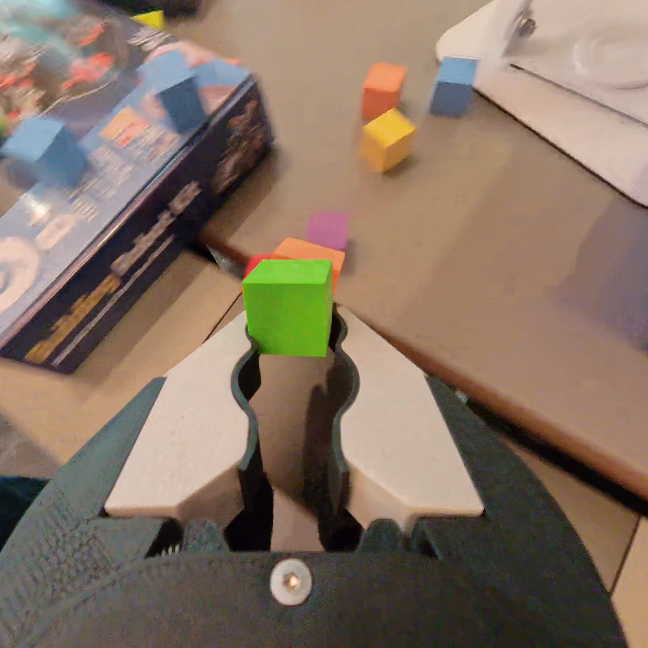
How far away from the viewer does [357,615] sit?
0.045 meters

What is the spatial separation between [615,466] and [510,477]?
18.0 centimetres

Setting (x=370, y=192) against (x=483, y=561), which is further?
(x=370, y=192)

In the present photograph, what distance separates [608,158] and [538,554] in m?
0.300

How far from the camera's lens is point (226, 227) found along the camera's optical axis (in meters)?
0.258

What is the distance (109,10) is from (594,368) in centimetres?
40.6

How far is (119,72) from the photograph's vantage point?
0.232 metres

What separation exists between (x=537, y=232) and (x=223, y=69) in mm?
232

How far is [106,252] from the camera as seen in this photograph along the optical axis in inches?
7.63

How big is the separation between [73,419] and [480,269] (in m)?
0.283

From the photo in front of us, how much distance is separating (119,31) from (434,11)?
0.261 metres

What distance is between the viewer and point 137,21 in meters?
0.250

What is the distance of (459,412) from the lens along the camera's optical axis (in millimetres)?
85

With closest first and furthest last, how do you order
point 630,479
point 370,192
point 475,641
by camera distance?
point 475,641
point 630,479
point 370,192

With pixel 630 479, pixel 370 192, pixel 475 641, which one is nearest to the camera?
pixel 475 641

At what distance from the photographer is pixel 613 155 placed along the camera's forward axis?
0.264 metres

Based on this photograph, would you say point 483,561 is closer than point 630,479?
Yes

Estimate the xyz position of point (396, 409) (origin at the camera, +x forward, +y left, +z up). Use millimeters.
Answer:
(84, -17, -21)

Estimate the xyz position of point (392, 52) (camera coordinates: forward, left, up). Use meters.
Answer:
(0.314, -0.055, 0.227)

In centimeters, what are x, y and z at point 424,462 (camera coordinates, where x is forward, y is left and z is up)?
(7.2, -2.0, -2.9)

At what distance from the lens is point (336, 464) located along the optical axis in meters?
0.072

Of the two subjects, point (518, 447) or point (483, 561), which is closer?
point (483, 561)

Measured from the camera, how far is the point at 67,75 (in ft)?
0.763
